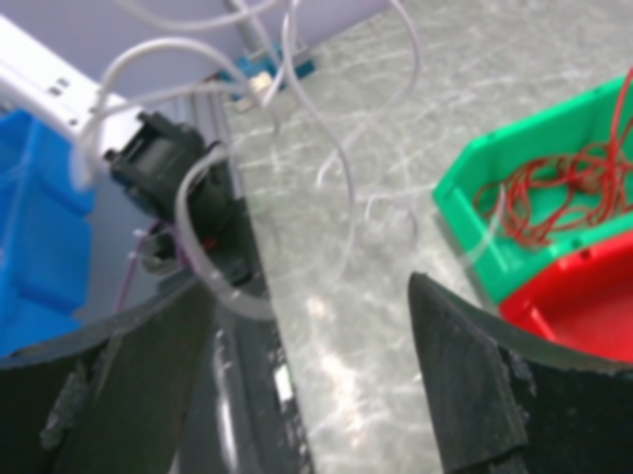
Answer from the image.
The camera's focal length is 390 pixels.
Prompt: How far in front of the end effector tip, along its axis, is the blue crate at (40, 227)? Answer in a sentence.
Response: Ignoring sideways offset, the blue crate at (40, 227) is ahead of the fingertips along the tool axis by 21.0 centimeters.

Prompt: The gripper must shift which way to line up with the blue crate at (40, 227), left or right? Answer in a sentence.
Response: The side of the gripper that the blue crate at (40, 227) is on is the left.

